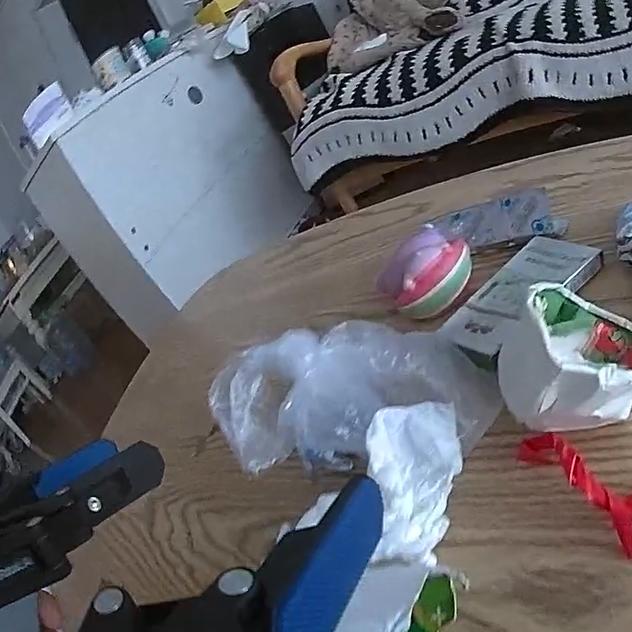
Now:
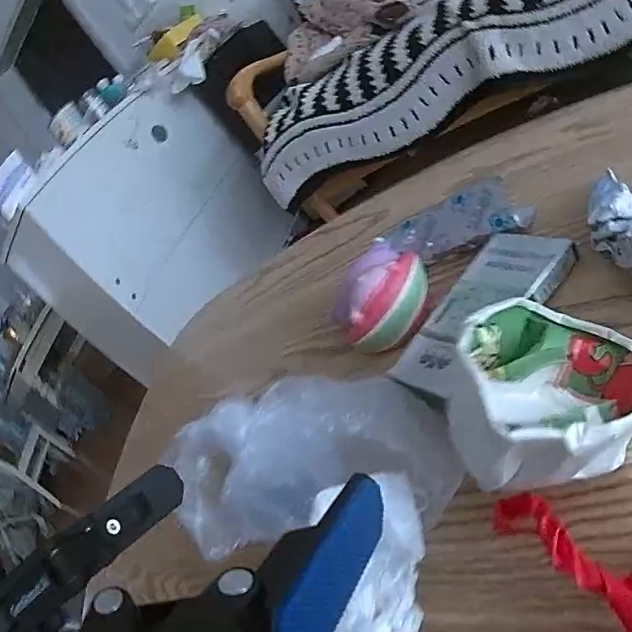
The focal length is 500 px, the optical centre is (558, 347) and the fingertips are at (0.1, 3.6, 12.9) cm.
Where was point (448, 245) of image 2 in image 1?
[492, 239]
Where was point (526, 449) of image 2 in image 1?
[568, 379]
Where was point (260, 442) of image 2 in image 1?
[323, 369]
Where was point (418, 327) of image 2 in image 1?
[461, 302]
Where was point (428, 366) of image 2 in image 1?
[472, 331]
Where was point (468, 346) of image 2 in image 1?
[531, 304]
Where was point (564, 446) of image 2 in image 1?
[597, 380]
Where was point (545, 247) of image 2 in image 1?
[578, 252]
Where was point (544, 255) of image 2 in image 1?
[577, 258]
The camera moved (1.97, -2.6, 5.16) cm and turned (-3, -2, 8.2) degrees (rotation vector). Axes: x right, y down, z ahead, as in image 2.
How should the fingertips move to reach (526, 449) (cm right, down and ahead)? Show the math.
Match in image 1: (568, 379)
Lens distortion: small
With the camera's turn undone = (568, 379) rotated by (3, 2, -8.2) degrees = (588, 350)
Disparity in y = 350 - 449 = -99 px
Pixels from centre = 350 - 347 = 3 px
Depth = (focal length * move down - pixels from centre * move ahead) / disparity = (500 * (-2.6) - 3 * 5.16) / (-99) = (-1300 - 15.48) / (-99) = -1315.48 / (-99) = 13.3 cm
Right of the camera = (x - centre x) * depth / focal length = (526 - 558) * 13.3 / 500 = -0.9 cm
Down from the camera = (y - centre y) * depth / focal length = (449 - 347) * 13.3 / 500 = 2.7 cm
Offset = (right, down, depth) - fingertips = (-0.9, 2.7, 13.3) - (0.1, 3.6, 12.9) = (-1.0, -0.9, 0.4) cm
Is that point where the fingertips would close? maybe
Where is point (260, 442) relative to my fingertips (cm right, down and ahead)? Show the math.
Match in image 1: (323, 369)
Lens distortion: too large to triangulate
Depth ~ 17.9 cm
Right of the camera ~ -12.4 cm
Down from the camera ~ 3.9 cm
Offset = (right, down, depth) - fingertips = (-12.4, 3.9, 17.9) - (0.1, 3.6, 12.9) = (-12.5, 0.3, 5.0) cm
Is that point where the fingertips would close? no
